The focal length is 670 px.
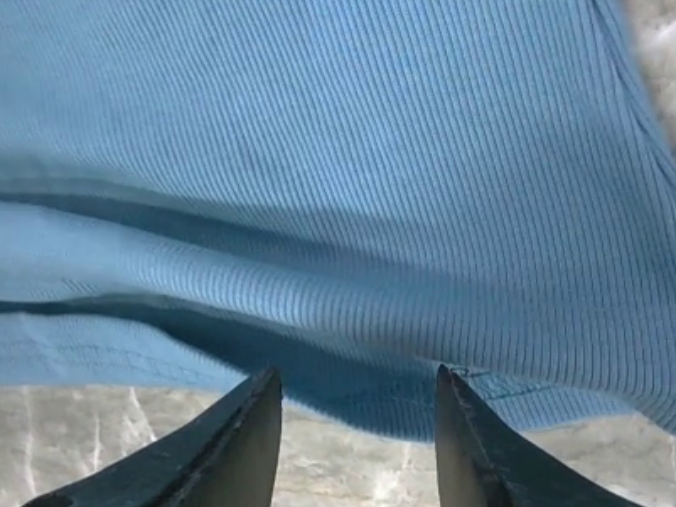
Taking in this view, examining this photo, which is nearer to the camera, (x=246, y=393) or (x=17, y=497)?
(x=246, y=393)

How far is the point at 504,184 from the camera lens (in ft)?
0.455

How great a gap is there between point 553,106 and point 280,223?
7.0 centimetres

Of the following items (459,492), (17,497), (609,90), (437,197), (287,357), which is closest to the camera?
(459,492)

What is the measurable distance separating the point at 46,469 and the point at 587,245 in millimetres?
229

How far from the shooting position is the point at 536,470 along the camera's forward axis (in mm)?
86

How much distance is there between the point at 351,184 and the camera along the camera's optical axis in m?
0.153

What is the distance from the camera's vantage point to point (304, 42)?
144mm

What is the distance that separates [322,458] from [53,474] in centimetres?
12.8

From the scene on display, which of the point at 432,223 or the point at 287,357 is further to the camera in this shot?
the point at 287,357

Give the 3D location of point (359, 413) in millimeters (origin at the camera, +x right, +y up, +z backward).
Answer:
(6, -44, -179)

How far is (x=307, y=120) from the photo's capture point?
0.151 m

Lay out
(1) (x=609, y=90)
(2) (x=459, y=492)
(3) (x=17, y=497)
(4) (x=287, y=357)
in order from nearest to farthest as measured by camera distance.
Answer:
(2) (x=459, y=492) → (1) (x=609, y=90) → (4) (x=287, y=357) → (3) (x=17, y=497)

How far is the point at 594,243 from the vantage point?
13.5 cm

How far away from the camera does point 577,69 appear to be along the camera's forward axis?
0.406 feet

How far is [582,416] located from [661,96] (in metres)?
0.078

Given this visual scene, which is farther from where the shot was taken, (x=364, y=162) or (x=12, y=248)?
(x=12, y=248)

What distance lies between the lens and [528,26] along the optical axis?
0.124 metres

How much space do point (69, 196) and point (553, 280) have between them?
0.426 feet

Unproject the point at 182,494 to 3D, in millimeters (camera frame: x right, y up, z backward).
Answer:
(-19, -30, -81)

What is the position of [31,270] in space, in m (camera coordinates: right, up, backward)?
(-0.088, -0.005, -0.195)

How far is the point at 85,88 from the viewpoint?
0.557 ft
